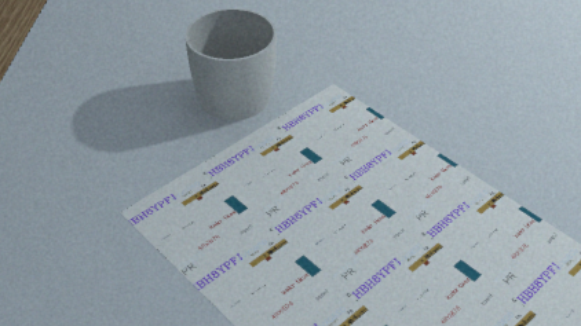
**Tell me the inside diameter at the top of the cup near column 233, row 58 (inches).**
2.6 in

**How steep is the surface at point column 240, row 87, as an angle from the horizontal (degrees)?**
86°

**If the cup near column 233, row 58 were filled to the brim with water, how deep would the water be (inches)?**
2.2 in

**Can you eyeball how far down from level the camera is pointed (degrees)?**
45°

